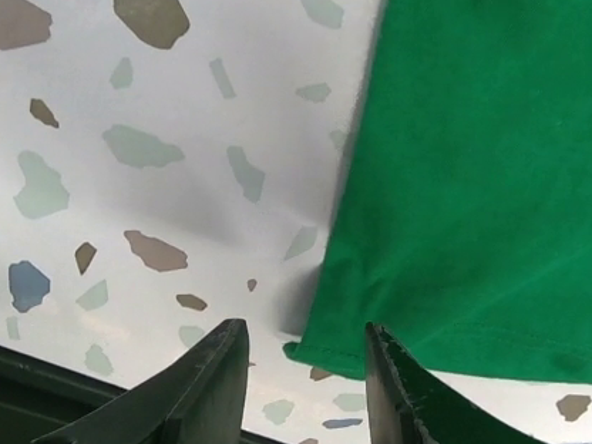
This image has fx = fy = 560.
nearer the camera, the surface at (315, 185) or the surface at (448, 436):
The surface at (448, 436)
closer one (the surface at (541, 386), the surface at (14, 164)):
The surface at (14, 164)
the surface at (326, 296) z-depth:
18.6 cm
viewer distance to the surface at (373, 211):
16.8 cm
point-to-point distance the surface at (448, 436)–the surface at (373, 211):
10.0 cm
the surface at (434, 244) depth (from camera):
17.4 cm
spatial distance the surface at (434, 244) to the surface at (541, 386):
9.6 cm
